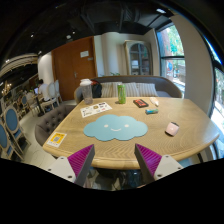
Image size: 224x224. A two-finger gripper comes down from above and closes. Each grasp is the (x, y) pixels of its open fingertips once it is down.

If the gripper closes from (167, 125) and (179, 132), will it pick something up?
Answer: Yes

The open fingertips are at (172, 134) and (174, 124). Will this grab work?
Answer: No

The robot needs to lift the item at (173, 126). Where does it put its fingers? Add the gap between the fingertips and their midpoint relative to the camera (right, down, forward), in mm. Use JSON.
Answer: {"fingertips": [[166, 125], [178, 134]], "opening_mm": 85, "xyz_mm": [293, 87, 343]}

